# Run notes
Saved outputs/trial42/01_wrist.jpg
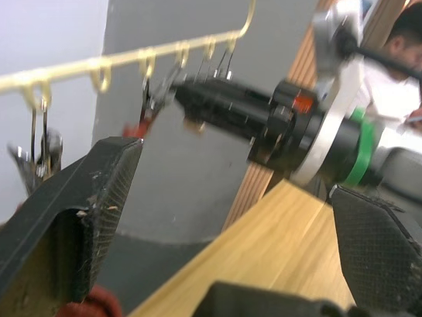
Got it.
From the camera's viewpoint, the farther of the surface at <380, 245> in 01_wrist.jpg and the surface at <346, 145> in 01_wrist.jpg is the surface at <346, 145> in 01_wrist.jpg.
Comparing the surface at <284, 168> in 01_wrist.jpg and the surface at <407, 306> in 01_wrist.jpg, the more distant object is the surface at <284, 168> in 01_wrist.jpg.
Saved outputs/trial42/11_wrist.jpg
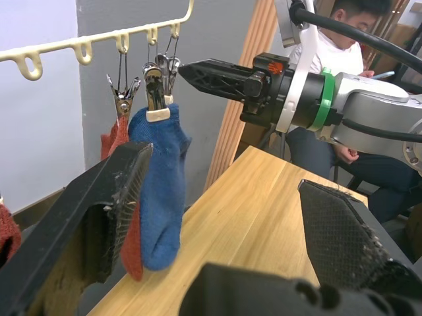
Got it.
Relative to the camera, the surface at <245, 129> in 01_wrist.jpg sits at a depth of nineteen centimetres.
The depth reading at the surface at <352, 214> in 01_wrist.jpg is nine centimetres.
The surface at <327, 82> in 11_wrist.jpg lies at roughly twenty-two centimetres from the camera.
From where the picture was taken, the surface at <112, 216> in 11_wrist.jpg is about six centimetres away.
